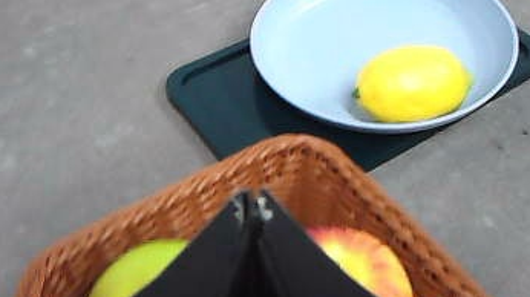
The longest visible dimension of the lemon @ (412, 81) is 77 mm.
